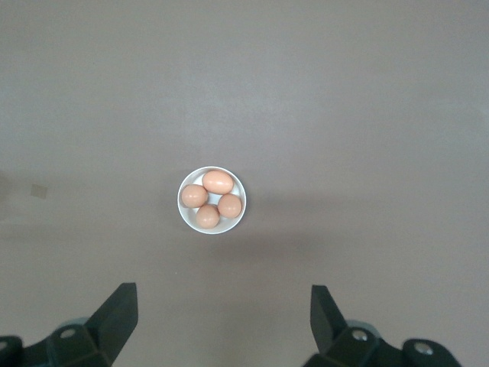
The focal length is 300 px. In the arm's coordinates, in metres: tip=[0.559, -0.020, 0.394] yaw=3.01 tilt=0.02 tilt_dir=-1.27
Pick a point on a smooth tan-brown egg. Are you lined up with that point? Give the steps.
Smooth tan-brown egg: pixel (230, 206)
Going straight down, the gripper lands at: (240, 199)
Gap right in the picture ≈ -0.017 m
Gap up in the picture ≈ -0.010 m
Picture right, in the arm's axes = (cos(yaw), sin(yaw)) = (cos(3.01), sin(3.01)) = (-0.991, 0.131)
Picture up, in the arm's axes = (-sin(yaw), cos(yaw)) = (-0.131, -0.991)
Move = gap right × picture right + gap up × picture up = -0.017 × (-0.991, 0.131) + (-0.010) × (-0.131, -0.991) = (0.018, 0.008) m
New position = tip + move = (0.559, -0.020) + (0.018, 0.008) = (0.577, -0.012) m
Distance to move = √(0.018² + 0.008²) = 0.01970 m
Lined up (within 0.02 m)? 0.01970 < 0.02, so yes
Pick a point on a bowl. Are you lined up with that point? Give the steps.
Bowl: pixel (194, 179)
Going straight down, the gripper lands at: (240, 199)
Gap right in the picture ≈ -0.083 m
Gap up in the picture ≈ 0.034 m
Picture right, in the arm's axes = (cos(yaw), sin(yaw)) = (cos(3.01), sin(3.01)) = (-0.991, 0.131)
Picture up, in the arm's axes = (-sin(yaw), cos(yaw)) = (-0.131, -0.991)
Move = gap right × picture right + gap up × picture up = -0.083 × (-0.991, 0.131) + 0.034 × (-0.131, -0.991) = (0.078, -0.045) m
New position = tip + move = (0.559, -0.020) + (0.078, -0.045) = (0.637, -0.065) m
Distance to move = √(0.078² + (-0.045)²) = 0.090 m
Lined up (within 0.02 m)? 0.090 ≥ 0.02, so no
